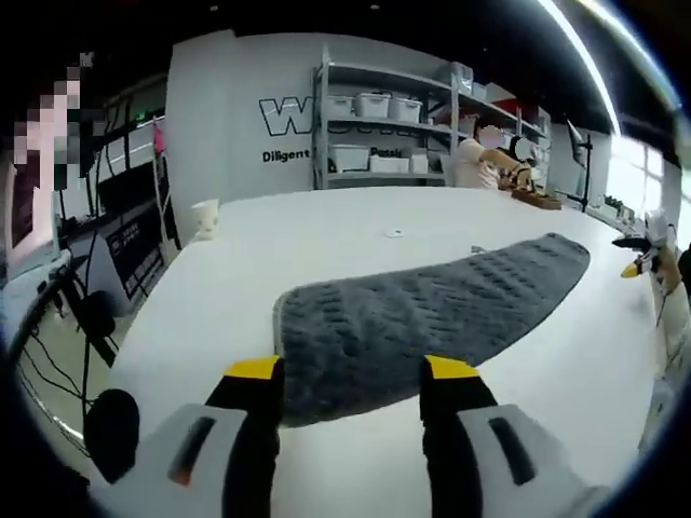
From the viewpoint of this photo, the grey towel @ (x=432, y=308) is 24 centimeters away.
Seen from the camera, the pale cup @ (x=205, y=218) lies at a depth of 44 centimeters.
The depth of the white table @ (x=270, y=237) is 47 centimeters.
